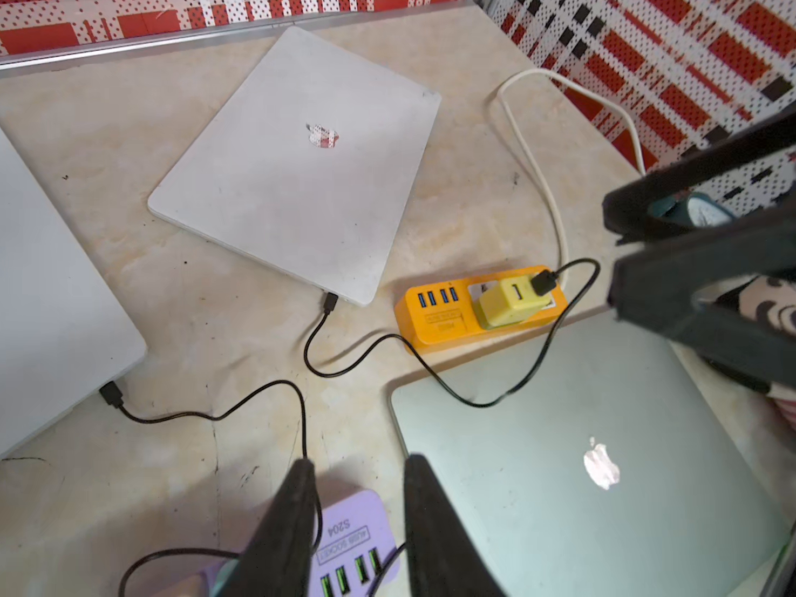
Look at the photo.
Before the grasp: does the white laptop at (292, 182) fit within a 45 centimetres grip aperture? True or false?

true

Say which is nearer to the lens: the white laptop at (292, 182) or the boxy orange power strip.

the boxy orange power strip

